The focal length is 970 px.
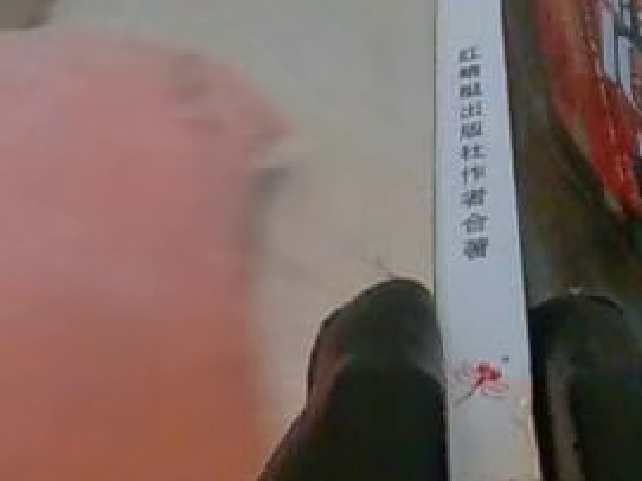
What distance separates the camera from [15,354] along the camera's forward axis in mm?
332

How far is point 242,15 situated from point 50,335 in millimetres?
559

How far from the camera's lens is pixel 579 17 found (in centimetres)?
16.2

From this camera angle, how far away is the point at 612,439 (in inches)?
2.66

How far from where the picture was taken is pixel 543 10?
14.5 cm

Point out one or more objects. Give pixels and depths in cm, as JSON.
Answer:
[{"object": "book", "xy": [472, 150], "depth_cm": 10.3}]

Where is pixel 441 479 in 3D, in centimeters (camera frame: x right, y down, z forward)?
(0.8, 1.7, 6.6)

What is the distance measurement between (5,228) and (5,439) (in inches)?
3.80

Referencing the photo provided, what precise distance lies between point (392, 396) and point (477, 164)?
3.7 centimetres

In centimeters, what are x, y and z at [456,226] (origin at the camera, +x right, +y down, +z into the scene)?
(1.4, -0.1, 9.7)

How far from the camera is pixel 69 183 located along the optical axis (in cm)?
41.1

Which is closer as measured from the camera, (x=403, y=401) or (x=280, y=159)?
(x=403, y=401)

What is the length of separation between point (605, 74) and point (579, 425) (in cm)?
10.8

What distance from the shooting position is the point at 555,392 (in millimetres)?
76

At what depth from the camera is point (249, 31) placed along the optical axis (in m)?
0.816

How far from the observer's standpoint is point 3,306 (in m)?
0.346
